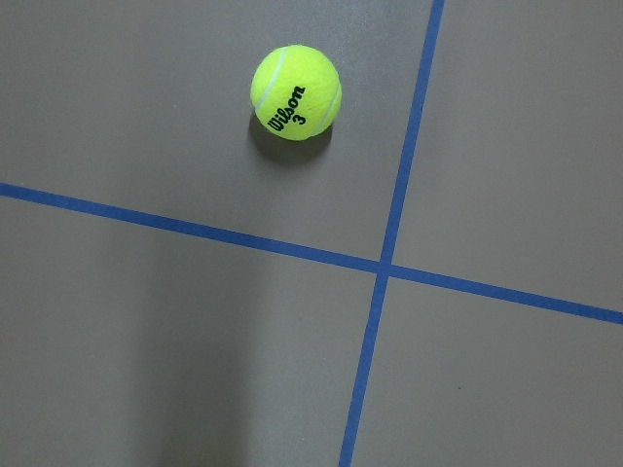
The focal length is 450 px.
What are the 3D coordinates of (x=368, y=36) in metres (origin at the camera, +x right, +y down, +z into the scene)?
(0.049, -0.165, 0.379)

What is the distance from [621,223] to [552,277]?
0.254 ft

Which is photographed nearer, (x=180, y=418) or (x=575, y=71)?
(x=180, y=418)

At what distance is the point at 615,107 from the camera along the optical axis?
387 millimetres

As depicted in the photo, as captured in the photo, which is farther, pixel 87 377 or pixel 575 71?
pixel 575 71

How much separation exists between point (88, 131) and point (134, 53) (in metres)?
0.075

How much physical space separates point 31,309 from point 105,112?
17.0 cm

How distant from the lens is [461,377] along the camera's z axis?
1.216ft

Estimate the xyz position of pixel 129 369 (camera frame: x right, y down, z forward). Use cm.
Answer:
(-14.4, 10.9, 36.1)

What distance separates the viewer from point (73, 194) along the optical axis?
0.365 meters

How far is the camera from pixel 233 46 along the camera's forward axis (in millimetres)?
376

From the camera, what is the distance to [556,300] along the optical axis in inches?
14.84

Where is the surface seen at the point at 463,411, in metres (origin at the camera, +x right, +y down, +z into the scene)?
(0.126, 0.146, 0.369)

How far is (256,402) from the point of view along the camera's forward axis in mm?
364

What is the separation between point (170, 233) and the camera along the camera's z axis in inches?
14.47

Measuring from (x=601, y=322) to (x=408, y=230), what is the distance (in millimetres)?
181

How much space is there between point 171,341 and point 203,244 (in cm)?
8.2

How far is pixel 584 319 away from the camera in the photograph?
1.238 feet

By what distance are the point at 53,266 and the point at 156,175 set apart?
110 millimetres

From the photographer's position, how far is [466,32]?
38.3 centimetres
